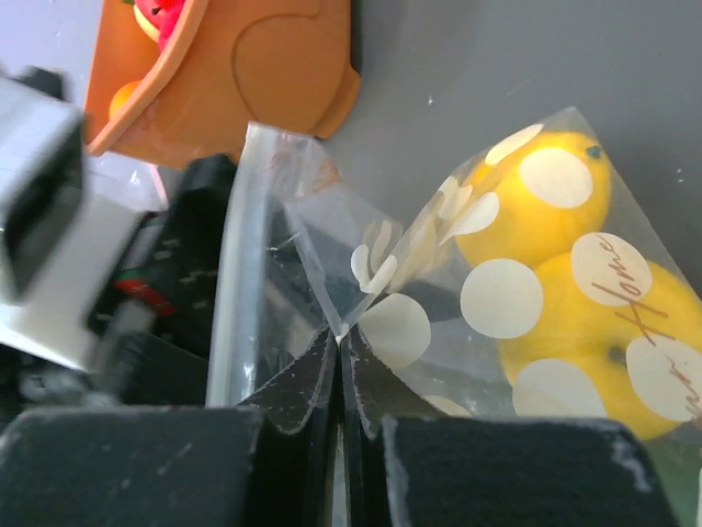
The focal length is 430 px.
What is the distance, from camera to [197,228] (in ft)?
0.526

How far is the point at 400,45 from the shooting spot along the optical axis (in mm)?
372

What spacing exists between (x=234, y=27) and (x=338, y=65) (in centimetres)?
10.2

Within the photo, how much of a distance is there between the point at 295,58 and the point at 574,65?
0.203 m

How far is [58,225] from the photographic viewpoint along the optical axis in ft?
0.407

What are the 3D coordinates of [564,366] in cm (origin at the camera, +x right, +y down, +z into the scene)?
(7.4, 3.4, 14.9)

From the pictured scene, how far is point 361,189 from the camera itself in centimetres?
37.5

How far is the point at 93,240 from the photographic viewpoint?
0.476 feet

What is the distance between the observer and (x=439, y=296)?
16.8 centimetres

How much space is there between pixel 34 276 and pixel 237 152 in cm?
32.4

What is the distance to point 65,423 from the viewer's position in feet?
0.107

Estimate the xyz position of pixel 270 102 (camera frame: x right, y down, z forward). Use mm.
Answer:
(-66, -136, 353)

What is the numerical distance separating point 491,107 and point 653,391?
0.716 feet

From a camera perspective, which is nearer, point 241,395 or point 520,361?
point 241,395

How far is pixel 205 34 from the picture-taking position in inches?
11.36

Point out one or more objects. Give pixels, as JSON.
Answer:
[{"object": "zip strip", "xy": [236, 275]}]

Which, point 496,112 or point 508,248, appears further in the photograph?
point 496,112

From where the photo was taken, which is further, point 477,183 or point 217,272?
point 477,183
